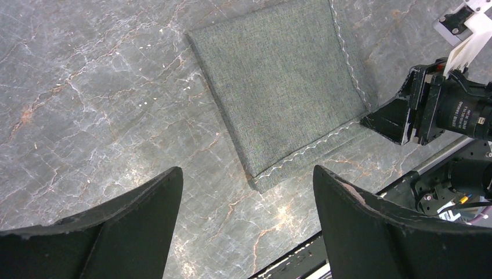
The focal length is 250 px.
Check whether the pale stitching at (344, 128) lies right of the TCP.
yes

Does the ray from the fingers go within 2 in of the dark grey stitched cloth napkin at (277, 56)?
no

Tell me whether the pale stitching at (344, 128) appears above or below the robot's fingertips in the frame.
above

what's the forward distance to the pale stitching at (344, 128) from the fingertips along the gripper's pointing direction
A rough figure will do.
8 in

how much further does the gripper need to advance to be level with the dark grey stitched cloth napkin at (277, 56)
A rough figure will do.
10 in

